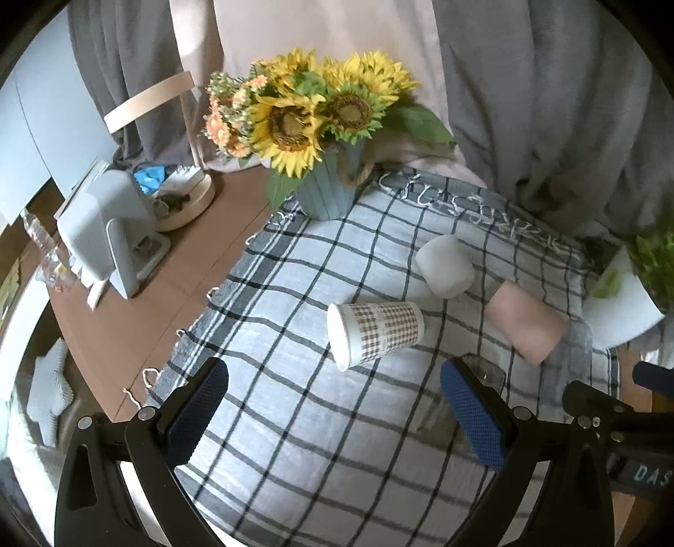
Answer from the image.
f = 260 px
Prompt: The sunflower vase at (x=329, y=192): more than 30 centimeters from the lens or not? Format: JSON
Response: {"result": true}

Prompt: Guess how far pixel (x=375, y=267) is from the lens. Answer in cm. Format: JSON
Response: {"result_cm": 36.6}

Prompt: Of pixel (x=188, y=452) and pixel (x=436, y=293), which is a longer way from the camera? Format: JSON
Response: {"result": "pixel (x=436, y=293)"}

